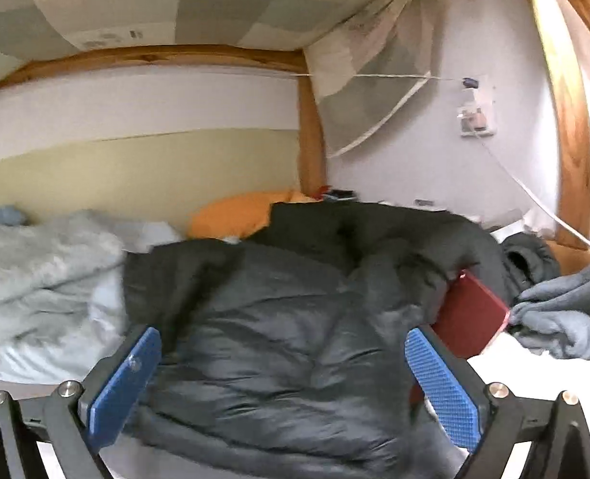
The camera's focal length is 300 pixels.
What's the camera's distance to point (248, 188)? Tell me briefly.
Approximately 1189 millimetres.
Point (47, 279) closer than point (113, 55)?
yes
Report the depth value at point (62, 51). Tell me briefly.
The depth is 601 millimetres.
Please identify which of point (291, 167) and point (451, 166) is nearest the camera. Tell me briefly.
Point (451, 166).
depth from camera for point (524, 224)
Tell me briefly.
Depth: 477 millimetres.
